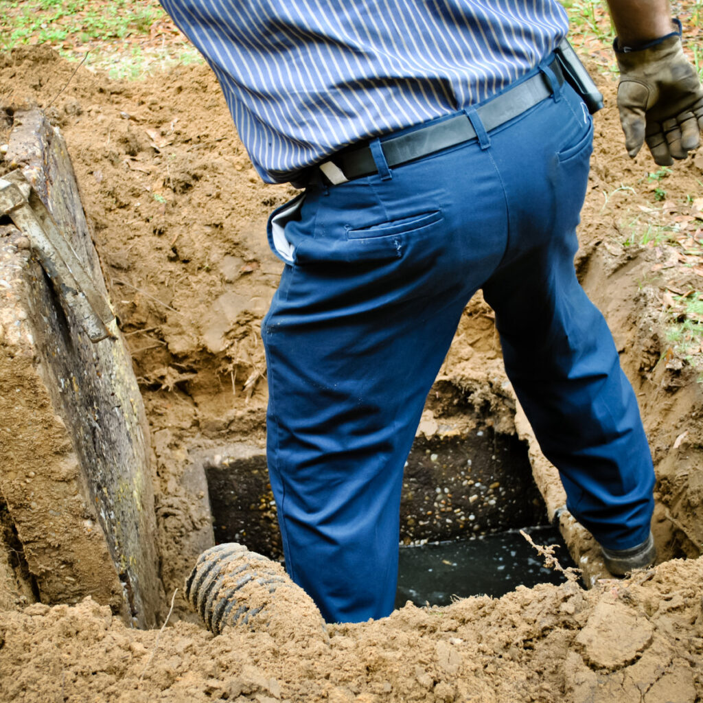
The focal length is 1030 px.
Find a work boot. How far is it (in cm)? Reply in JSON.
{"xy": [630, 557], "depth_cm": 174.8}
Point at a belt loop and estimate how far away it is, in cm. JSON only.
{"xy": [380, 159], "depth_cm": 127.8}
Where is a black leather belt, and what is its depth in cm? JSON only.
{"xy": [441, 130], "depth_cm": 128.8}
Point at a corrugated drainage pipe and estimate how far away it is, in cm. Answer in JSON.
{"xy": [250, 594], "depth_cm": 135.9}
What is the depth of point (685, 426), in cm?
186.4
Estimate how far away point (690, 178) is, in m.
2.39
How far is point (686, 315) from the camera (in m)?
1.99
